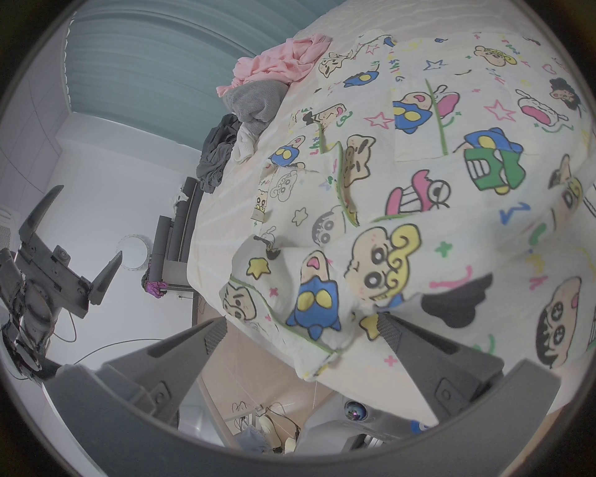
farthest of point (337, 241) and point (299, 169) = point (299, 169)
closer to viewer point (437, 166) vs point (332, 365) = point (437, 166)
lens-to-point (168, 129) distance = 149.9 cm
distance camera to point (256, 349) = 93.8 cm
